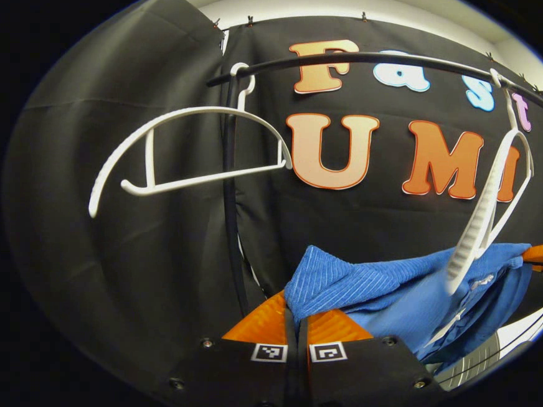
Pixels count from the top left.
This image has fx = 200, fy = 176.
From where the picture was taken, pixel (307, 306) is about 4.1 in away.
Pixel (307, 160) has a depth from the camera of 26.7 in.
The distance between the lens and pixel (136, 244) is 16.9 in.
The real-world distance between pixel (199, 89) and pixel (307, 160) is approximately 20.0 in.
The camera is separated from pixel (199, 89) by 23.0 in.
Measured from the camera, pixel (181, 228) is 23.3 in away.
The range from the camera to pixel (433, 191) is 21.7 in.
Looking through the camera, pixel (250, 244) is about 35.8 in away.
